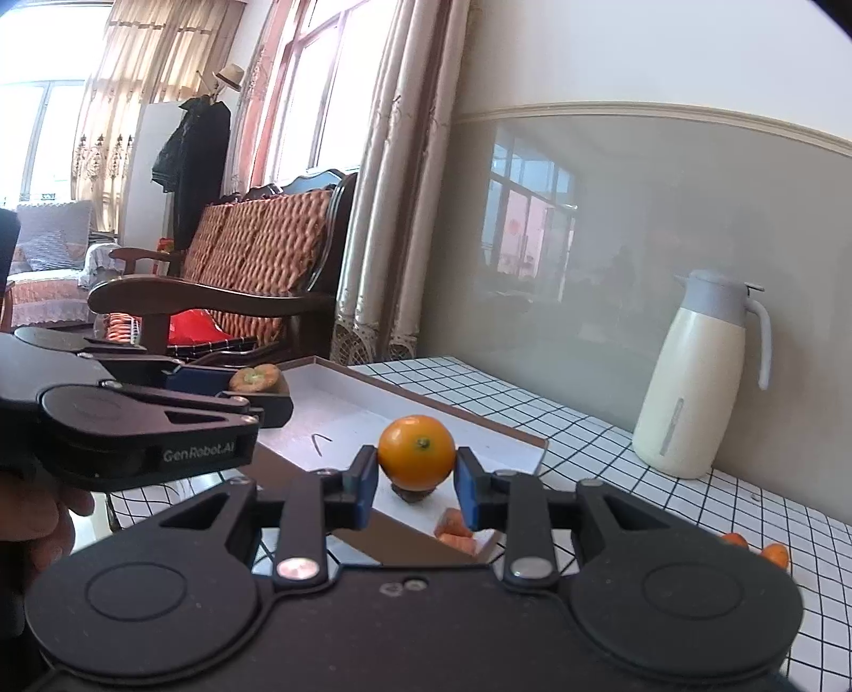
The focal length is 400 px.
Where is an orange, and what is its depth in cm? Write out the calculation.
Position in the image: (415, 447)
Edges: (393, 422), (440, 482)
Apparent span = √((440 - 393)² + (482 - 422)²) = 76 px
Real span ≈ 2.7 cm
Depth = focal length × real span / apparent span = 400 × 2.7 / 76 = 14.2 cm
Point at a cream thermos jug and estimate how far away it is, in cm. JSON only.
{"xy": [687, 407], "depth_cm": 41.6}
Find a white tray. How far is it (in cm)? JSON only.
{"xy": [341, 404], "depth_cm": 50.9}
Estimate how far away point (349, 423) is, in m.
0.464
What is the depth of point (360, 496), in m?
0.099
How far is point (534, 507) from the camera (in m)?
0.079
